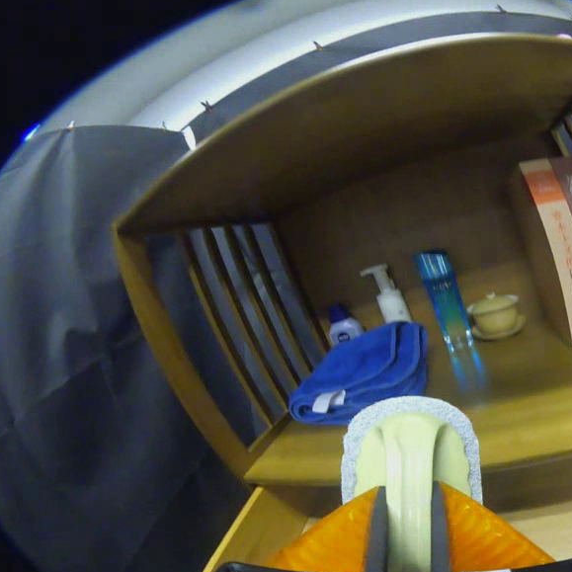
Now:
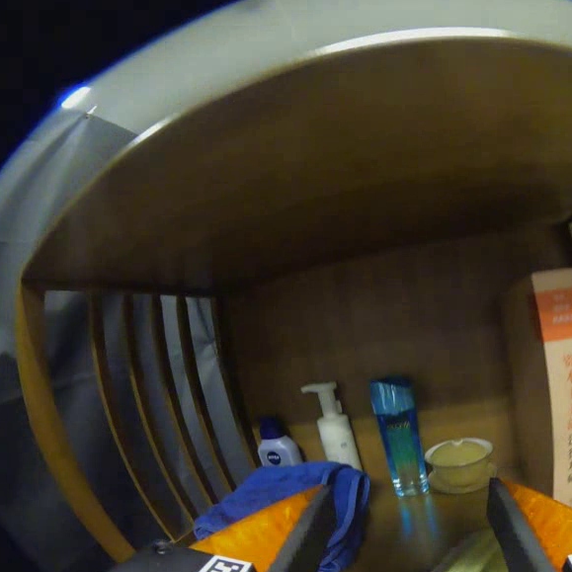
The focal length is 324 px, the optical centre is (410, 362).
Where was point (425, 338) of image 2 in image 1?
[453, 225]
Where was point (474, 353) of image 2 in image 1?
[494, 233]
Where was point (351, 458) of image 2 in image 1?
[408, 320]
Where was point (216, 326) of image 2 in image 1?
[278, 243]
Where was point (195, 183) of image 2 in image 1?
[273, 129]
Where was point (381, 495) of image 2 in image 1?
[437, 351]
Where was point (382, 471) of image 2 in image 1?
[435, 332]
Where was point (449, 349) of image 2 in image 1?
[473, 232]
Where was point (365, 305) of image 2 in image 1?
[402, 207]
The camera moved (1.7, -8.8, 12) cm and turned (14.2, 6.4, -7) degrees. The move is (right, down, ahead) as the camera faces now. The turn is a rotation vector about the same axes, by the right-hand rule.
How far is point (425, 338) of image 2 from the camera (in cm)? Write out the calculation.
Same point in image 1: (453, 225)
Lens distortion: too large to triangulate
Depth by eye: about 42.2 cm
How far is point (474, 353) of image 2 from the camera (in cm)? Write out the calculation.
Same point in image 1: (494, 233)
Lens distortion: too large to triangulate
Depth by eye: about 41.7 cm
